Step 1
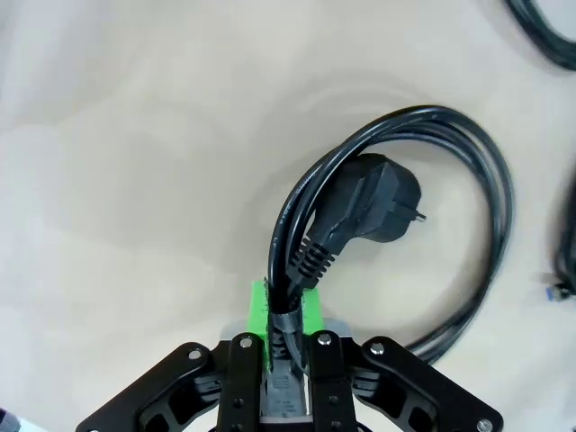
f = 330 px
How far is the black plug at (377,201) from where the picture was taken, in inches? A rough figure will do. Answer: 5
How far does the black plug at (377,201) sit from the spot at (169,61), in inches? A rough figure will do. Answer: 5
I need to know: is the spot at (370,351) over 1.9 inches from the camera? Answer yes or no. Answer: Yes
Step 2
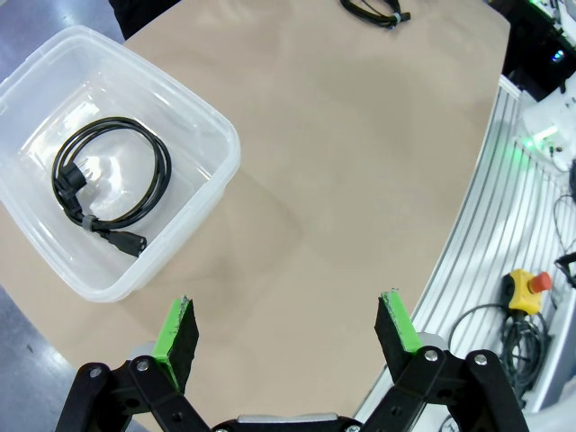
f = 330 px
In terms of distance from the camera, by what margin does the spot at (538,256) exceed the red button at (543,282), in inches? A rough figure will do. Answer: 5
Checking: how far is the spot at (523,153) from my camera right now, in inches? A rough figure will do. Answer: 27
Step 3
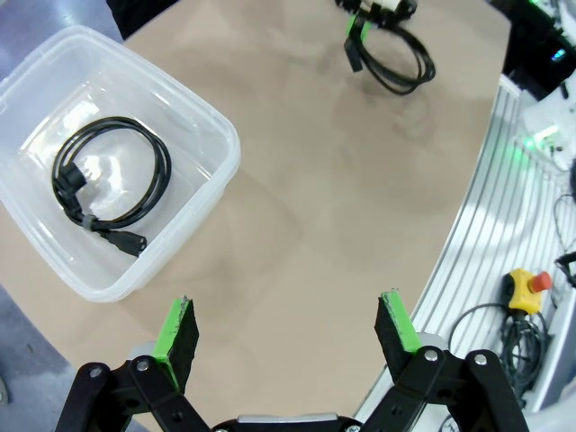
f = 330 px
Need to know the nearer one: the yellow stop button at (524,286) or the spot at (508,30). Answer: yellow stop button at (524,286)
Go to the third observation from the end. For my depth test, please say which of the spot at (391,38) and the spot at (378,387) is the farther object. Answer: spot at (391,38)
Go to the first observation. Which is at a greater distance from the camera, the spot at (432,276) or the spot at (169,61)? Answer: spot at (432,276)
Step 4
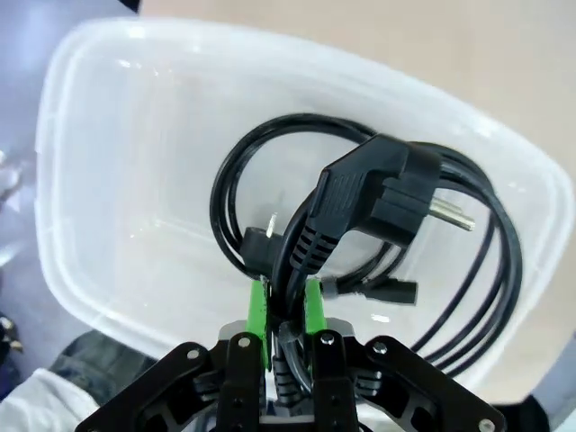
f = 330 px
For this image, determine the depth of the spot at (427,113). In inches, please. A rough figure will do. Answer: 9
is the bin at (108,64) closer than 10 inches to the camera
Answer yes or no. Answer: Yes
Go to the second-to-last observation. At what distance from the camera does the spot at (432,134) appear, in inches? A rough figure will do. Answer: 18
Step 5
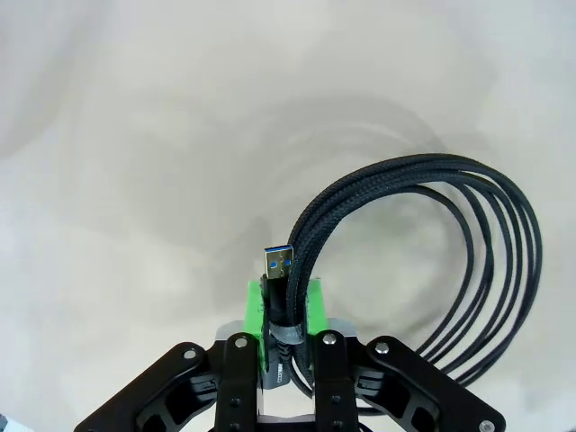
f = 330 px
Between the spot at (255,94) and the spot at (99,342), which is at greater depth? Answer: spot at (99,342)
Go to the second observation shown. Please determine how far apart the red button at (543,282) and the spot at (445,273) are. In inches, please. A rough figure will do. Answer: 8
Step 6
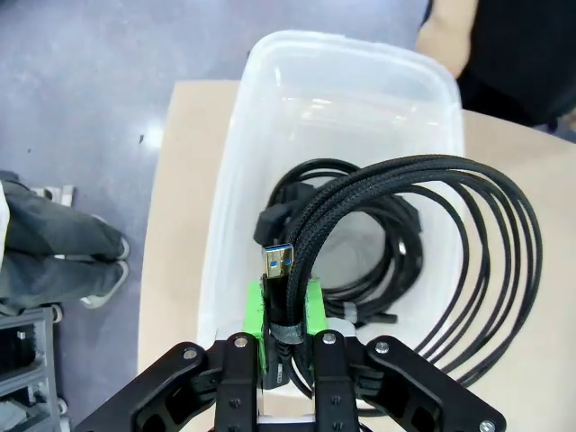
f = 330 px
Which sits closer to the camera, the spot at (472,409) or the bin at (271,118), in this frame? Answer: spot at (472,409)
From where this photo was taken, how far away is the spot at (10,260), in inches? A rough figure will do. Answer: 25
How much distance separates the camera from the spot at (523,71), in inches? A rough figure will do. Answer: 15
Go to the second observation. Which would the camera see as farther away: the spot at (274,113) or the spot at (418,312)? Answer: spot at (418,312)
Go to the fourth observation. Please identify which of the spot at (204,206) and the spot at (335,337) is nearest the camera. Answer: spot at (335,337)
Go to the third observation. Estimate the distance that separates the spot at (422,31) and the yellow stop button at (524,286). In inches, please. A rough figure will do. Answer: 22
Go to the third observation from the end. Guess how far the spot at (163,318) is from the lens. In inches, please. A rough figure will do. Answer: 9
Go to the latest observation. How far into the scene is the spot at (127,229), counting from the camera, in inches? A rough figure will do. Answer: 51
